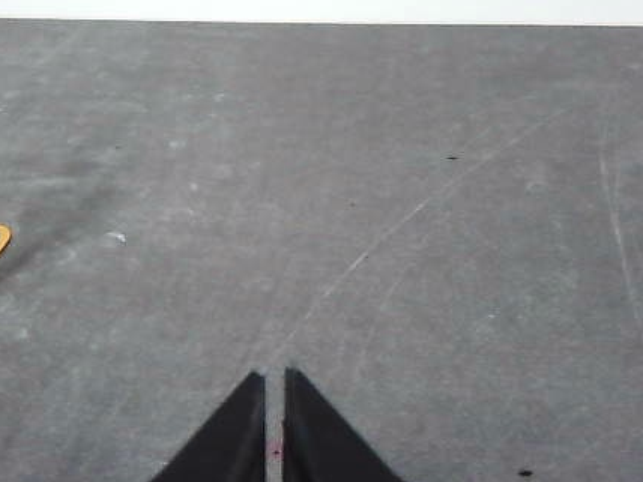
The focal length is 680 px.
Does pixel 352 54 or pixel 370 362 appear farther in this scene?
pixel 352 54

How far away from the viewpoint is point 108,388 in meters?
0.275

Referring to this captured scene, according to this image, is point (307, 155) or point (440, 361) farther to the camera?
point (307, 155)

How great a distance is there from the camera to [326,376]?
0.285m

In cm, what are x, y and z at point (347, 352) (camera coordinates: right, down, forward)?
(1.1, 4.9, 29.8)

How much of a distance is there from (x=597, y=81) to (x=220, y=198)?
341 mm

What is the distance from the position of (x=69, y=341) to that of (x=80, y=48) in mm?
401

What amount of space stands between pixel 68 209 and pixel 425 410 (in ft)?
0.773

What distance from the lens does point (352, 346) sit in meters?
0.301

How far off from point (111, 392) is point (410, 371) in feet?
0.408

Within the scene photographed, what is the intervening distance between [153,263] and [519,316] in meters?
0.181

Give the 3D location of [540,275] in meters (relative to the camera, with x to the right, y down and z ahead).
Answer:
(0.109, 0.017, 0.348)

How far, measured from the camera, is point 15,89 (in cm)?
53.0

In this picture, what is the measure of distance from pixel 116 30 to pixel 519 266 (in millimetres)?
480

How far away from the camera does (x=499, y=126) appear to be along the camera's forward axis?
1.612 ft

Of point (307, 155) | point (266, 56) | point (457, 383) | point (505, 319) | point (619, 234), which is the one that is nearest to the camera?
point (457, 383)

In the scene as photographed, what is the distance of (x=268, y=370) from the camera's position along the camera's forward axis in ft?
0.943

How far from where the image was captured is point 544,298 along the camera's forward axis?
1.093ft

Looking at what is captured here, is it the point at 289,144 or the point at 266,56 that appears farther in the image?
the point at 266,56

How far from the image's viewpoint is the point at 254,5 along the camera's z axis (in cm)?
67.7

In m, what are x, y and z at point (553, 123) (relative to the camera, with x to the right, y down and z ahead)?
(0.164, -0.084, 0.496)

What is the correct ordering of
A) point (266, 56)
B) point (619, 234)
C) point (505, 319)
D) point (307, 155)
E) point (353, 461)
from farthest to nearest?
point (266, 56), point (307, 155), point (619, 234), point (505, 319), point (353, 461)

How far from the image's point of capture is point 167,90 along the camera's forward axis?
0.534 meters
